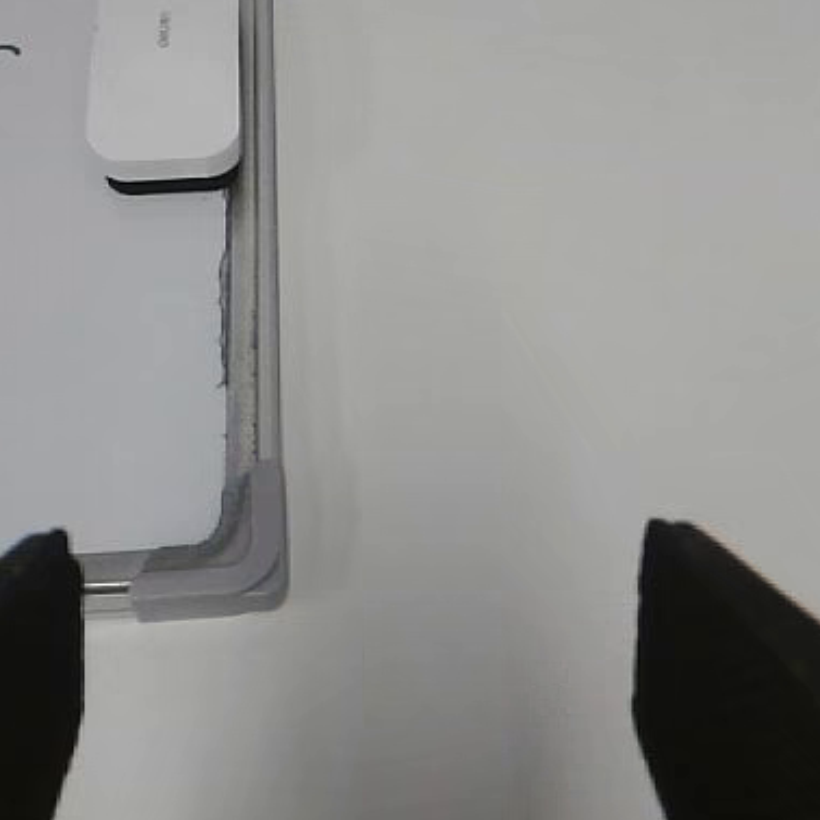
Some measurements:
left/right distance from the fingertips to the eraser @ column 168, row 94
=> 0.07m left
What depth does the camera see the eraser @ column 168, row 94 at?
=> 0.43m
